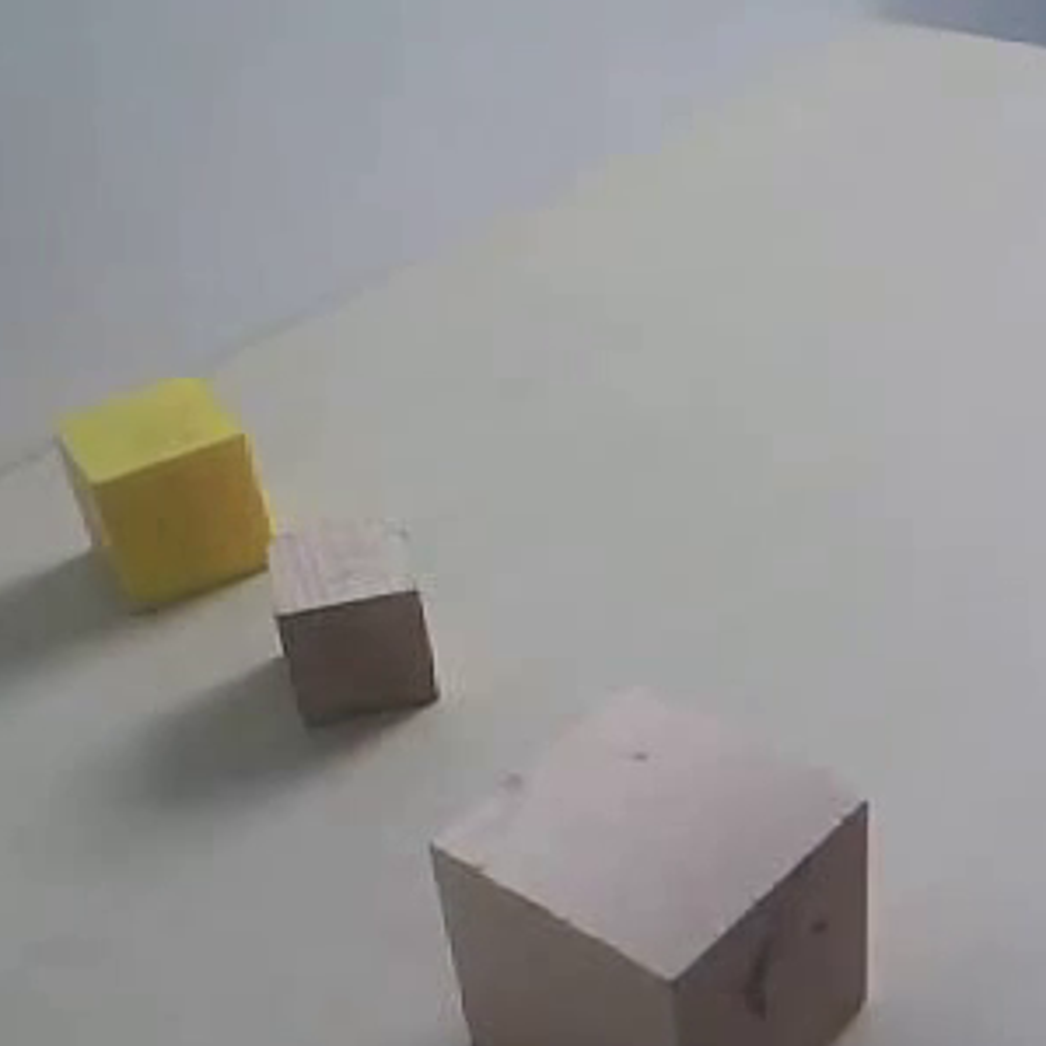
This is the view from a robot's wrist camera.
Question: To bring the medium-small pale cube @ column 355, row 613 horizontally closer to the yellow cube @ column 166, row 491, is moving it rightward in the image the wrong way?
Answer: yes

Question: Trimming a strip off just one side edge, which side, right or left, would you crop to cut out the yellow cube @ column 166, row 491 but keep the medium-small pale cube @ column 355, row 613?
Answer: left

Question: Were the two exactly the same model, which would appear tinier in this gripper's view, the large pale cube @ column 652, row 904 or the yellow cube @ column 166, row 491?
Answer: the yellow cube

